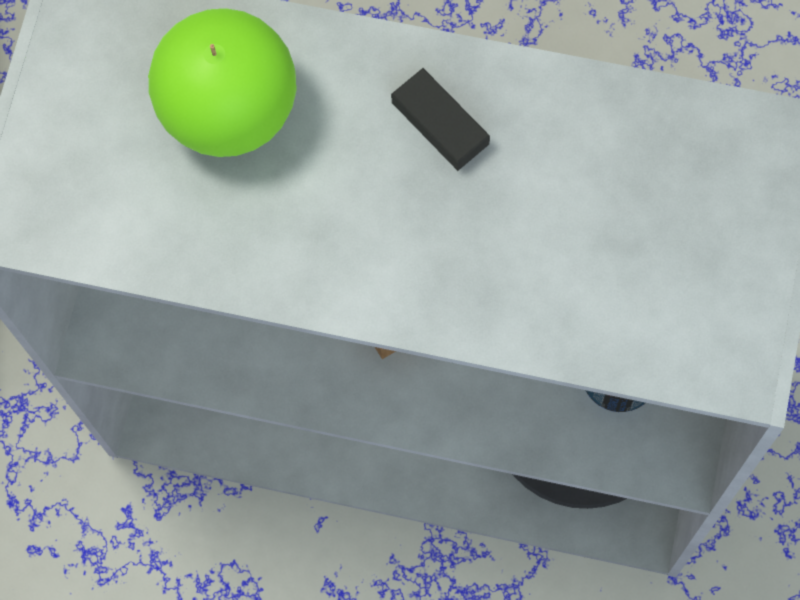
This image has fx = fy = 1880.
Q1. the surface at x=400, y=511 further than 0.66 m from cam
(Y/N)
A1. Y.

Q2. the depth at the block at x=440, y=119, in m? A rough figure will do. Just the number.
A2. 1.08

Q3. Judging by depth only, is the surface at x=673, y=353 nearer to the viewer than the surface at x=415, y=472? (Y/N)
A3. Y.

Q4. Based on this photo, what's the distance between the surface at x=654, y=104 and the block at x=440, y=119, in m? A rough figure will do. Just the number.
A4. 0.13

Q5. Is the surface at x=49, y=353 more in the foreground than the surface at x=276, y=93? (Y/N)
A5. N.

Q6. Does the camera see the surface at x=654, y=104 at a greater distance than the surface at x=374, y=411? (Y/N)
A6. N.

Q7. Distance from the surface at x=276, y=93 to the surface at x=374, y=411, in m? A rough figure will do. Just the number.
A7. 0.33

